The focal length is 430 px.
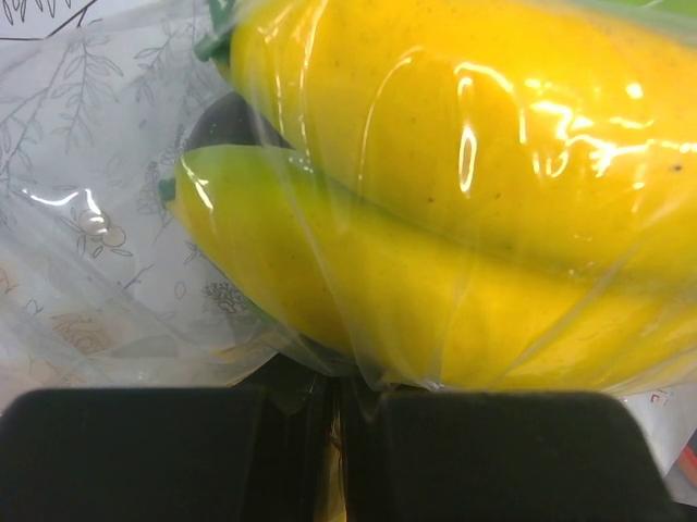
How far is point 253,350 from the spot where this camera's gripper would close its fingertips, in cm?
4.8

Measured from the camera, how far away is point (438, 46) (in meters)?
0.083

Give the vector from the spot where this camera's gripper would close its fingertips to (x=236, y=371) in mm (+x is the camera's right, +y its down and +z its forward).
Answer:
(-42, 26, 29)

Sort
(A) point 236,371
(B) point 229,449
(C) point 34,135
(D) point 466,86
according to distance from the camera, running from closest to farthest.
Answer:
(B) point 229,449 < (D) point 466,86 < (C) point 34,135 < (A) point 236,371

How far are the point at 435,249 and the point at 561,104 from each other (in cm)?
3.8

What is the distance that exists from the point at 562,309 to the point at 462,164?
41 millimetres

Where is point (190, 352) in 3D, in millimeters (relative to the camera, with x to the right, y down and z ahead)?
(-61, 36, 173)

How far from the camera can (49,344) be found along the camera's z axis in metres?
0.159

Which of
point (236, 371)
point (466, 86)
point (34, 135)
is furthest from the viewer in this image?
point (236, 371)

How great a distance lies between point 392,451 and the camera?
0.032 m

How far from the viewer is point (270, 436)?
39 mm

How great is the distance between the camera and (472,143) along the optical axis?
0.084 metres

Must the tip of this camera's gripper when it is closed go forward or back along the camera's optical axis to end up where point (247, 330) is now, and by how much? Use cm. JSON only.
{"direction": "forward", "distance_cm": 2.7}

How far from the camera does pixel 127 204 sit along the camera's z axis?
0.146m

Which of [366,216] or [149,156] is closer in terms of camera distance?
[366,216]

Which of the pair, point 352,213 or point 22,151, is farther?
point 22,151

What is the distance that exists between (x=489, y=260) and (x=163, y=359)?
0.444 feet

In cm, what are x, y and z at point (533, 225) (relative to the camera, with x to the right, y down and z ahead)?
(4.0, -0.8, 8.8)

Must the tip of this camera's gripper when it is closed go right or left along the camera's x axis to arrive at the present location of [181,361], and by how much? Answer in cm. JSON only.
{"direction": "left", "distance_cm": 6.3}

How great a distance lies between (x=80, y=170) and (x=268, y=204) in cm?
8.3

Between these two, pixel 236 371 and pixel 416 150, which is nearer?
pixel 416 150

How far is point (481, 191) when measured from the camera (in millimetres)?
87

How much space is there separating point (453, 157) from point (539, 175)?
18 mm

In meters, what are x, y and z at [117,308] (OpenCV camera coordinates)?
(-0.084, 0.016, 0.159)

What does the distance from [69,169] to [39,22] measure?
0.138 feet

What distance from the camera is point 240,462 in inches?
1.19

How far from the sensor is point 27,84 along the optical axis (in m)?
0.127
